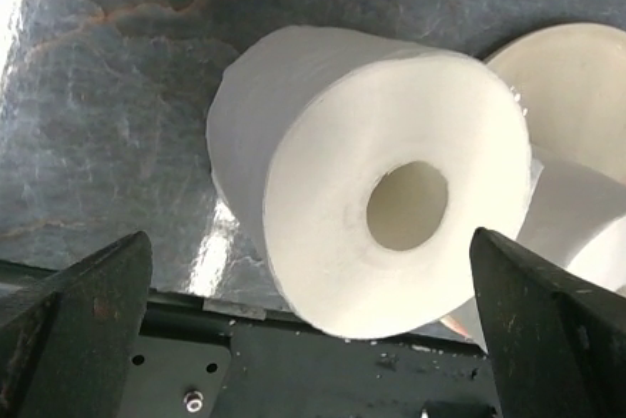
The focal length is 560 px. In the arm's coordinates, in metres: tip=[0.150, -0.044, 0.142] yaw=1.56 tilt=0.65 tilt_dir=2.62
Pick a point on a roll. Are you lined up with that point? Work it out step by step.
Roll: at (362, 150)
Spot straight below the gripper: (272, 199)
Offset right in the picture: about 0.032 m
Offset up in the picture: about 0.013 m
Picture right, in the arm's axes = (cos(yaw), sin(yaw)) = (cos(1.56), sin(1.56)) = (0.011, 1.000)
Picture up, in the arm's axes = (-sin(yaw), cos(yaw)) = (-1.000, 0.011)
Move = offset right * picture right + offset up * picture up = 0.032 * (0.011, 1.000) + 0.013 * (-1.000, 0.011) = (-0.013, 0.032) m
Goal = tip + move = (0.150, -0.044) + (-0.013, 0.032) = (0.137, -0.012) m
Length of the move = sqrt((-0.013)^2 + 0.032^2) = 0.035 m
Lined up (within 0.02 m)? 0.035 >= 0.02, so no
